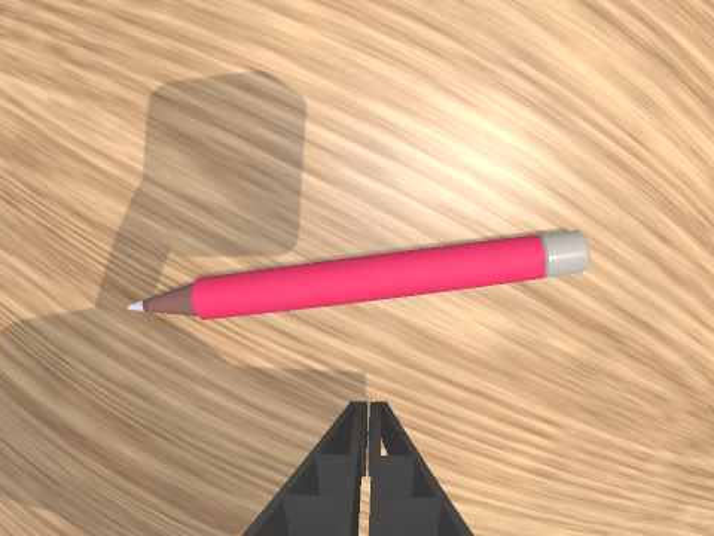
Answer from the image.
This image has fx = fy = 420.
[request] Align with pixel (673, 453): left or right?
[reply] Right.
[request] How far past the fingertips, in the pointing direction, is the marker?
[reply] ~0.009 m.
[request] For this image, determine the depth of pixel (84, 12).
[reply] ~0.098 m.
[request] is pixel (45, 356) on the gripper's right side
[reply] Nope.
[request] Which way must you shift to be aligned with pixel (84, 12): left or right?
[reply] Left.
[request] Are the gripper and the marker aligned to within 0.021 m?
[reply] Nope.
